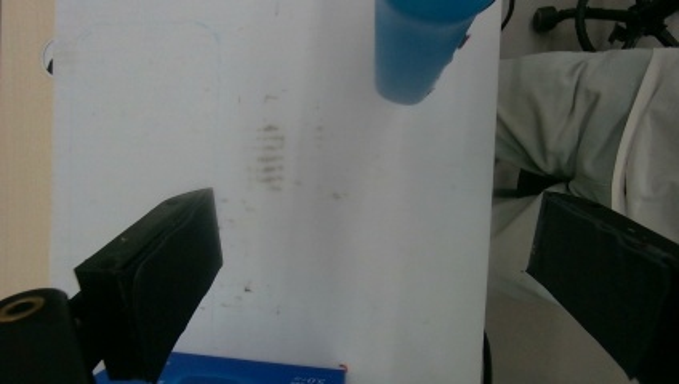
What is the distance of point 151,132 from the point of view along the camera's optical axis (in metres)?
0.391

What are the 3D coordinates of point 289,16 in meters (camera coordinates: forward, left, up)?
(0.376, 0.053, 0.190)

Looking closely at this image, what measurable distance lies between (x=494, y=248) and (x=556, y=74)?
0.245 metres

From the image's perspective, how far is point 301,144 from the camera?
14.75 inches

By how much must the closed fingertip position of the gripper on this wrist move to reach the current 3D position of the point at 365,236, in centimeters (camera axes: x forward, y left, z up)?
(25.7, -1.9, -4.1)

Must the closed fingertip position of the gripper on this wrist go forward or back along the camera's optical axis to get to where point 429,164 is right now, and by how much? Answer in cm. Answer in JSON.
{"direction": "forward", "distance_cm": 25.0}

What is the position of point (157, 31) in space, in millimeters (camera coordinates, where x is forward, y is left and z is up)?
(390, 204, 182)

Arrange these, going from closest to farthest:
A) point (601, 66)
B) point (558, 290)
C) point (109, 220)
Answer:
point (558, 290), point (109, 220), point (601, 66)

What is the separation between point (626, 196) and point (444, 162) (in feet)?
0.789

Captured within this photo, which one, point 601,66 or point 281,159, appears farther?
point 601,66

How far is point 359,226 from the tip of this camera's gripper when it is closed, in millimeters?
259

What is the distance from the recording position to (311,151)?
14.71 inches

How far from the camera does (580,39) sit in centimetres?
83.8

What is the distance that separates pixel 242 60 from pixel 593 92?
429 mm

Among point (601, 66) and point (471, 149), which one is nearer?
point (471, 149)

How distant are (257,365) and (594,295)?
36.8 centimetres

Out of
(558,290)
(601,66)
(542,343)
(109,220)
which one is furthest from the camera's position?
(542,343)

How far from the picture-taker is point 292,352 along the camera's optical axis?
37.7 cm

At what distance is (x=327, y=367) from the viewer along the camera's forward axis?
37.3cm

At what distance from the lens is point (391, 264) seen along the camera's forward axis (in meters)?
0.367

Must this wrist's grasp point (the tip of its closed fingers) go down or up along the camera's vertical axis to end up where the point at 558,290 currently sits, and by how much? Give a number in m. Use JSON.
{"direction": "down", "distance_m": 0.018}

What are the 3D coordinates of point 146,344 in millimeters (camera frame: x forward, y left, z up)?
(66, 37, -29)

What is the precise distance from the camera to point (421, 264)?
364 millimetres

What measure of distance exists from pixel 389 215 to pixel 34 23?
48.6 centimetres

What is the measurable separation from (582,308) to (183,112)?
0.402 meters

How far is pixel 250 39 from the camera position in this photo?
38.0cm

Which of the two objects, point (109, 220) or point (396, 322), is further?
point (109, 220)
